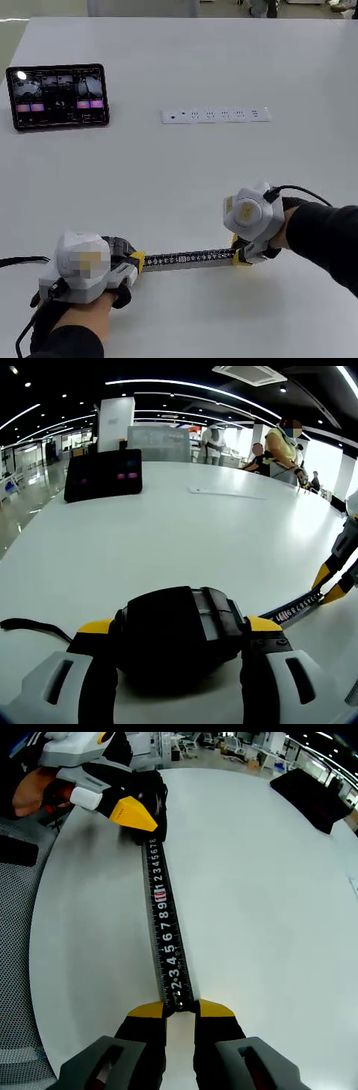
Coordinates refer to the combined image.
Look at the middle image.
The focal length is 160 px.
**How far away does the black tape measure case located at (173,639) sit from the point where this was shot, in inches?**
2.5

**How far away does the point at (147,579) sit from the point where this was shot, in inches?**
7.6

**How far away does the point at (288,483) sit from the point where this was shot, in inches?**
46.4

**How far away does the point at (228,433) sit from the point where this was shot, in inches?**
202.8

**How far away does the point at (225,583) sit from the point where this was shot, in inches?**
7.8

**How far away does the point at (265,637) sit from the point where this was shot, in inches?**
2.7

